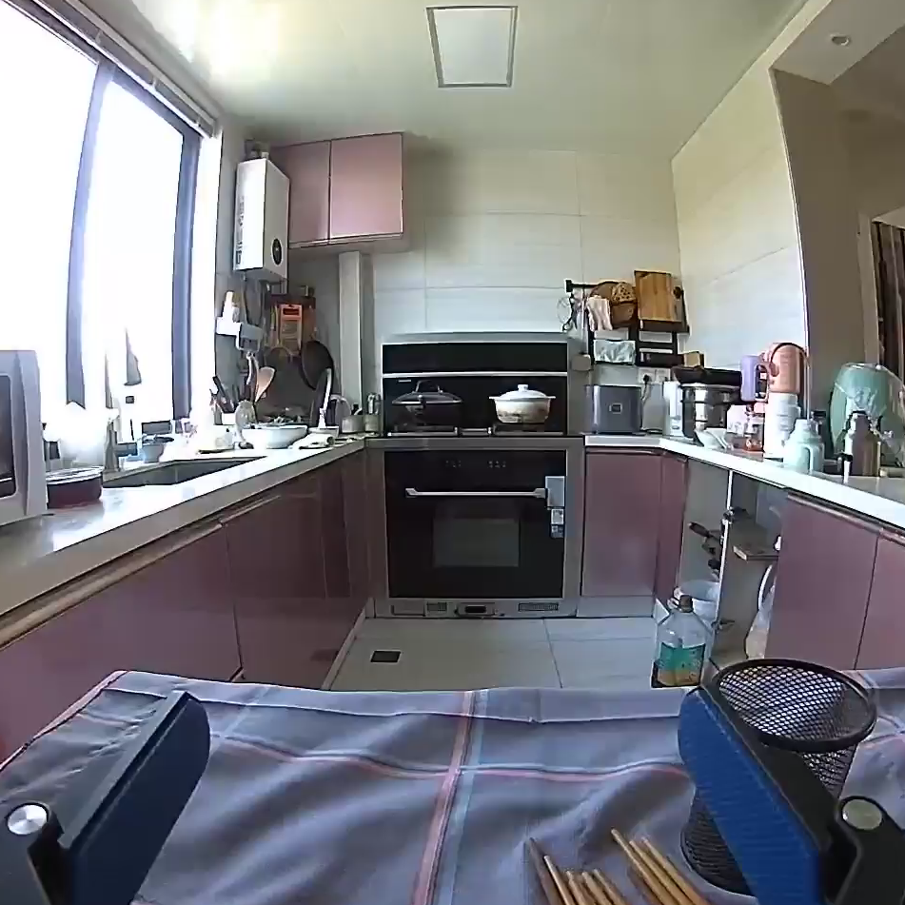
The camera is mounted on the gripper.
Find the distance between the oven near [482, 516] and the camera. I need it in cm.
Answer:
~244.0 cm.
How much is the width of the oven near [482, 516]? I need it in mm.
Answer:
~832 mm.
